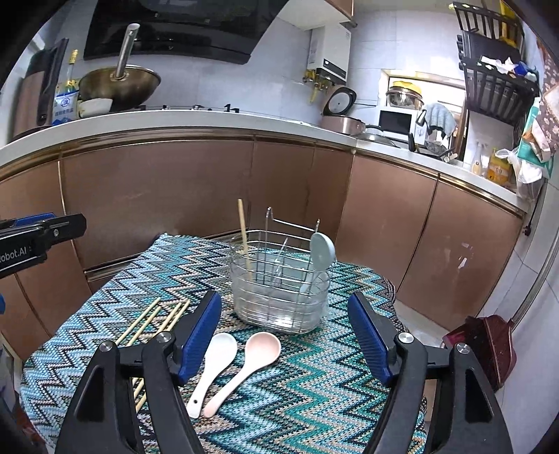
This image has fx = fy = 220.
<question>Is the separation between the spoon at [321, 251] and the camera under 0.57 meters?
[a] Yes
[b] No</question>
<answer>[a]</answer>
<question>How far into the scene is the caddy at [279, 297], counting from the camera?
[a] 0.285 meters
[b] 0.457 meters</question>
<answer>[a]</answer>
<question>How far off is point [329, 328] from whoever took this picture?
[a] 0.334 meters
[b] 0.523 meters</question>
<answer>[a]</answer>
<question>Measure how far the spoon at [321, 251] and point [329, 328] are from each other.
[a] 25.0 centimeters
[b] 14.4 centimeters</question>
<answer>[b]</answer>
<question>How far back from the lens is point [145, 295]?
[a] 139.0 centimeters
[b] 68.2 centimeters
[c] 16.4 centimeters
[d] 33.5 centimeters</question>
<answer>[d]</answer>
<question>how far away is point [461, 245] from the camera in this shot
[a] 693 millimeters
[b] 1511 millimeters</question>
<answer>[a]</answer>
